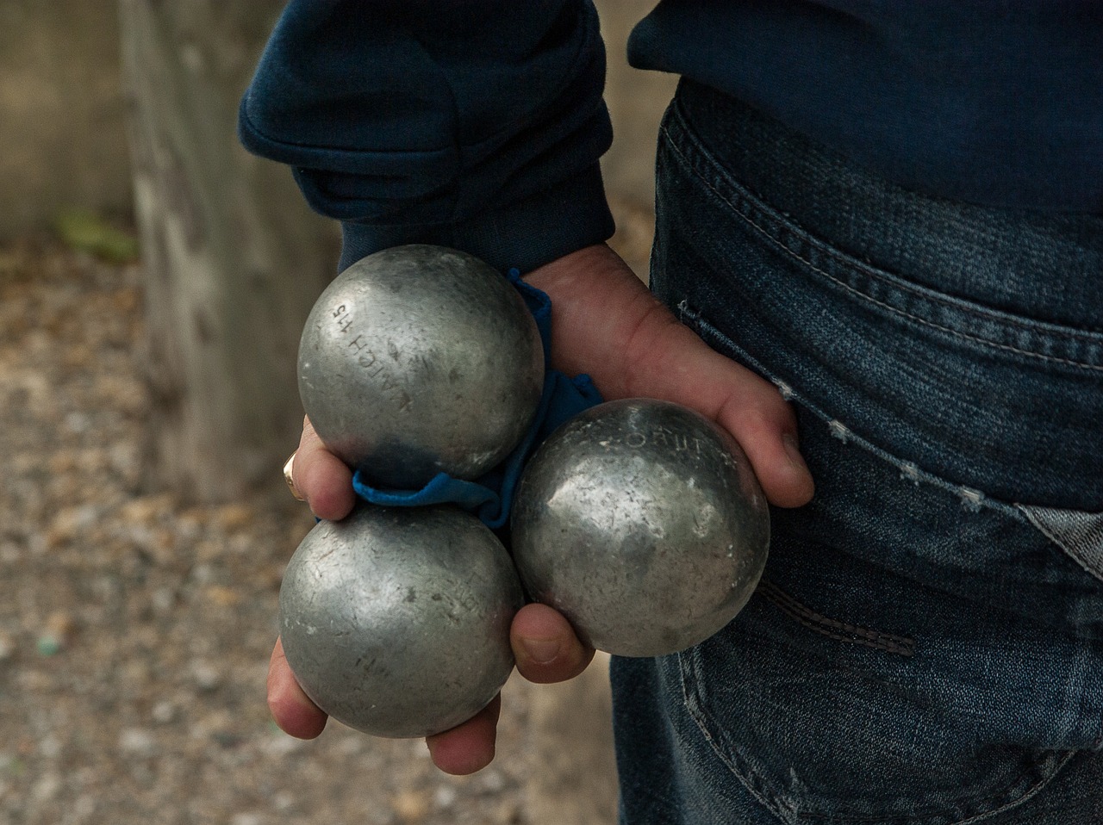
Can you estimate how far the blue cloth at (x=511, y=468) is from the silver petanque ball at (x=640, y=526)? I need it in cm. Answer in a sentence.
The Euclidean distance from the silver petanque ball at (x=640, y=526) to the blue cloth at (x=511, y=468) measures 6.2 centimeters.
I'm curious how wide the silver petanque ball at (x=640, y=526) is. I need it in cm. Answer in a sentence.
Side to side, the width of the silver petanque ball at (x=640, y=526) is about 7.3 centimeters.
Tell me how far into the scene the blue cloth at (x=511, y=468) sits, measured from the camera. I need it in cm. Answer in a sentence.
Along the camera's viewing axis, the blue cloth at (x=511, y=468) is 57.5 centimeters out.
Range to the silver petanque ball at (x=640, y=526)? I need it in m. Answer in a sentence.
The camera sees the silver petanque ball at (x=640, y=526) at a depth of 0.528 meters.
